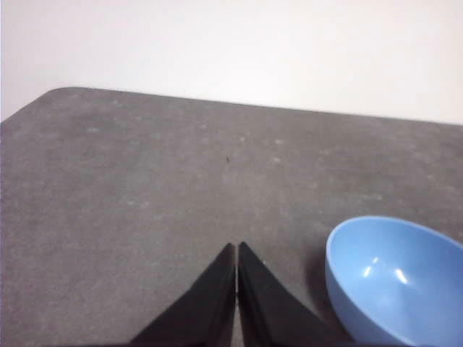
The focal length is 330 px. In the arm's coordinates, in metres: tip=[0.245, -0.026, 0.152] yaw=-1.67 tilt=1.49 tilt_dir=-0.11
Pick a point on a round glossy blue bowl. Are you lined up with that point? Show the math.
Round glossy blue bowl: pixel (396, 280)
Spot straight below the gripper: below the image
Offset right in the image: about 0.154 m
Offset up in the image: about 0.128 m
Image right, in the arm's axes = (cos(yaw), sin(yaw)) = (cos(-1.67), sin(-1.67)) = (-0.099, -0.995)
Image up, in the arm's axes = (-sin(yaw), cos(yaw)) = (0.995, -0.099)
Move = offset right * image right + offset up * image up = 0.154 * (-0.099, -0.995) + 0.128 * (0.995, -0.099) = (0.112, -0.166) m
New position = tip + move = (0.245, -0.026) + (0.112, -0.166) = (0.357, -0.192) m
Distance to move = sqrt(0.112^2 + (-0.166)^2) = 0.200 m
Lined up (within 0.02 m)? 0.200 >= 0.02, so no
